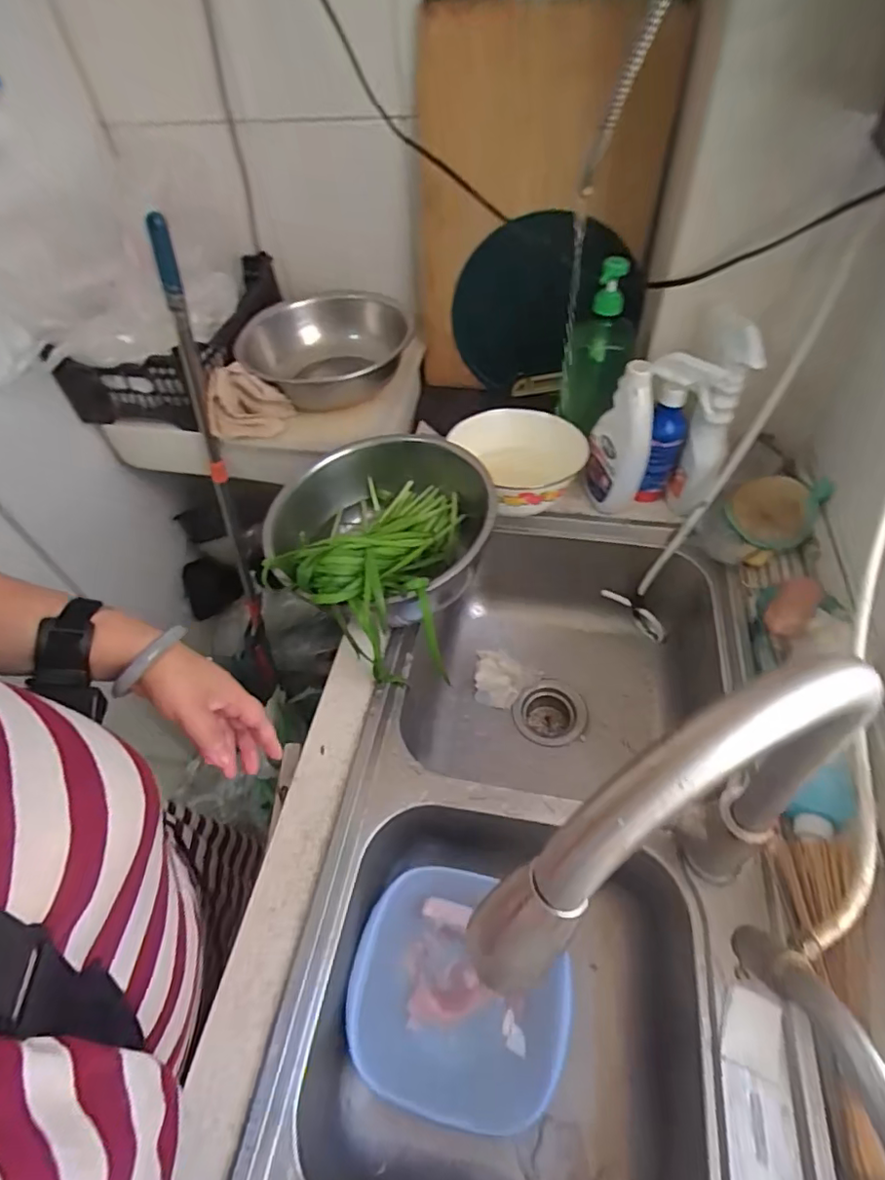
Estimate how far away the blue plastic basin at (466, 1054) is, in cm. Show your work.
Opposite edges: (457, 870), (457, 1130)
True span ≈ 27.0 cm
Span in the image = 1130 - 870 = 260 px
Focal length ≈ 560 px
Depth = focal length × true span / span in the image = 560 × 27.0 / 260 = 58.2 cm
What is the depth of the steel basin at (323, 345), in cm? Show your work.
Opposite edges: (236, 360), (411, 324)
True span ≈ 30.1 cm
Span in the image = √((411 - 236)² + (360 - 324)²) = 179 px
Depth = focal length × true span / span in the image = 560 × 30.1 / 179 = 94.2 cm
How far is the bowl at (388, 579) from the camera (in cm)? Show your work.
Opposite edges: (379, 438), (379, 681)
True span ≈ 31.8 cm
Span in the image = 681 - 438 = 243 px
Depth = focal length × true span / span in the image = 560 × 31.8 / 243 = 73.3 cm
